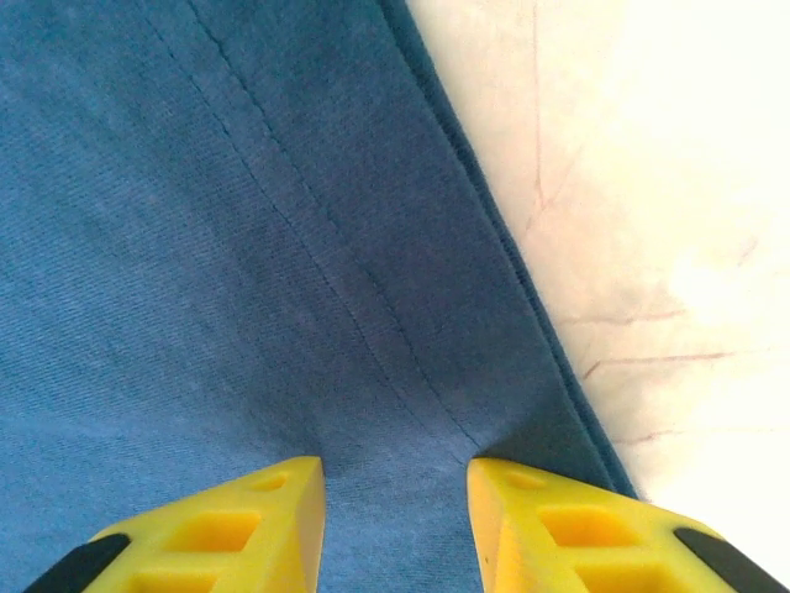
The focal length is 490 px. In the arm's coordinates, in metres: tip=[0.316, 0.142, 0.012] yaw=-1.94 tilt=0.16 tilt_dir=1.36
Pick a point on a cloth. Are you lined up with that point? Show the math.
Cloth: pixel (262, 268)
Spot straight below the gripper: (398, 473)
Error right in the image ≈ -0.022 m
Error up in the image ≈ 0.042 m
Image right, in the arm's axes = (cos(yaw), sin(yaw)) = (cos(-1.94), sin(-1.94)) = (-0.361, -0.933)
Image up, in the arm's axes = (-sin(yaw), cos(yaw)) = (0.933, -0.361)
Move = error right × image right + error up × image up = -0.022 × (-0.361, -0.933) + 0.042 × (0.933, -0.361) = (0.047, 0.005) m
New position = tip + move = (0.316, 0.142) + (0.047, 0.005) = (0.363, 0.147) m
Length of the move = √(0.047² + 0.005²) = 0.047 m
Lined up (within 0.02 m)? 0.047 ≥ 0.02, so no
